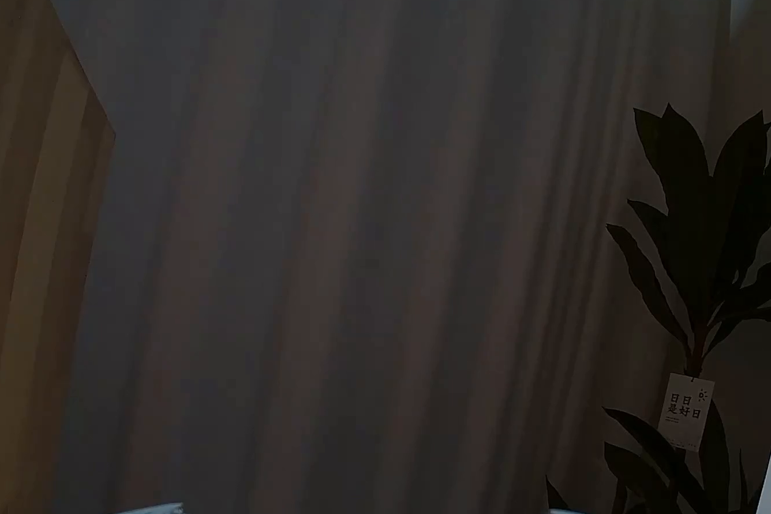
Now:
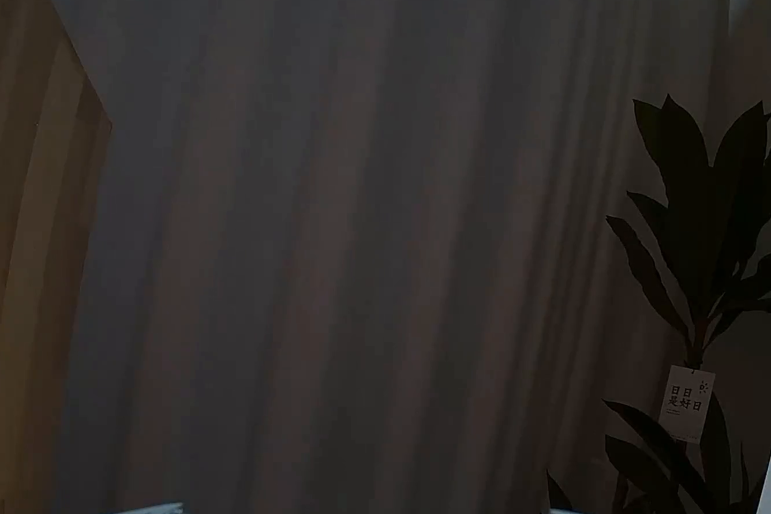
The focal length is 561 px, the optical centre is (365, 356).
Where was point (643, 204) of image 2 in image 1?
[643, 212]
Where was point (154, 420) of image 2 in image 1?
[155, 425]
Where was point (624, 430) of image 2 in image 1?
[623, 437]
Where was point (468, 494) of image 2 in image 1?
[467, 500]
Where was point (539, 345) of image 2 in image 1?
[539, 352]
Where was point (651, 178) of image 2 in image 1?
[651, 186]
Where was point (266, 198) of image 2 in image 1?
[268, 205]
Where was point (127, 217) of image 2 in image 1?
[130, 223]
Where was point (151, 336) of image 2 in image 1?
[152, 341]
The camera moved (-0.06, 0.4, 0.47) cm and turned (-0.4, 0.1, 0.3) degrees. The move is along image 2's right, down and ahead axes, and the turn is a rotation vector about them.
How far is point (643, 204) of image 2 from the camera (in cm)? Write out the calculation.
Match in image 1: (643, 212)
Lens distortion: too large to triangulate
Depth by eye ≈ 125.3 cm
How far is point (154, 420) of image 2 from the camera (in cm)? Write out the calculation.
Match in image 1: (155, 425)
Lens distortion: small
With the camera's turn undone = (155, 425) rotated by (0.4, -0.1, -0.3) degrees = (154, 422)
Parallax in y = 422 - 420 = 2 px, too small to triangulate
Depth by eye ≈ 106.4 cm
